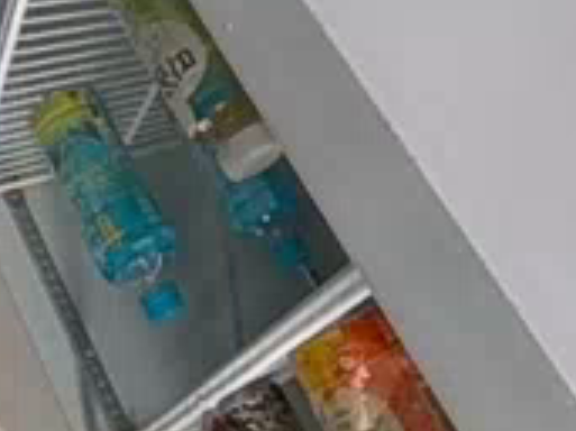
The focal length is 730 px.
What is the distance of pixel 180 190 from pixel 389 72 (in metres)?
0.626

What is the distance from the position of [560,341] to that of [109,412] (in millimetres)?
535

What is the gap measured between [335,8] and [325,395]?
21.0 cm

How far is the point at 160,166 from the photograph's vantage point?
0.837 m

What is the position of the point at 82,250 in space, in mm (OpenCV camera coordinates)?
(-210, 36, 729)

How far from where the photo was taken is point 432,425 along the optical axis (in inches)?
14.17

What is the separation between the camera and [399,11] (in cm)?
24.6

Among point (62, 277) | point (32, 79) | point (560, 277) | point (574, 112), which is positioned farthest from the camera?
point (62, 277)

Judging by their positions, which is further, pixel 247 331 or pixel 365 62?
pixel 247 331

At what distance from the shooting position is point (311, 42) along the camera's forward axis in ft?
0.743

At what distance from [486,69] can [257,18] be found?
0.079 metres

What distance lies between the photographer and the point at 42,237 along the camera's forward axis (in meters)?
0.716

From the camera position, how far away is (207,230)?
82.3 centimetres

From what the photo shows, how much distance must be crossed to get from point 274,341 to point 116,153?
0.295 meters

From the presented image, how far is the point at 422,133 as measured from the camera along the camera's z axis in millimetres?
219

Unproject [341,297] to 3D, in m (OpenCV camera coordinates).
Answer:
(0.022, 0.035, 0.324)

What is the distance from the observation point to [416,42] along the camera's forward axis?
24.1cm

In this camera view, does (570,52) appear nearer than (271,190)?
Yes

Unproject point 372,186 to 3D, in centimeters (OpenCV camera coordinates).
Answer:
(2.5, -0.9, 22.4)

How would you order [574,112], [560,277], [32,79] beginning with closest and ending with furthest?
[560,277], [574,112], [32,79]

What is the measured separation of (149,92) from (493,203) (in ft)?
1.806

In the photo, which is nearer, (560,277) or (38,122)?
(560,277)

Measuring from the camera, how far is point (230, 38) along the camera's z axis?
25.2 centimetres
